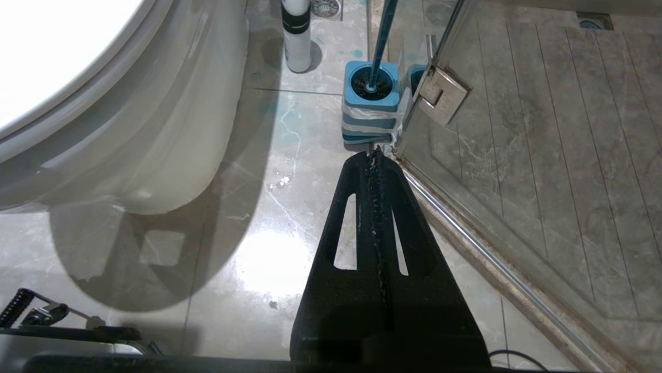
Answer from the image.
Operator: What's the distance to the metal hinge at (442, 96) from the camera position in cm? Digits only.
Robot: 50.5
Operator: From where this photo was taken, how far away is the floor at (245, 215) in cm? Digits only.
Robot: 73.7
Operator: Which sits further from the lens, the surface at (518, 314) or the surface at (492, 90)?
Robot: surface at (518, 314)
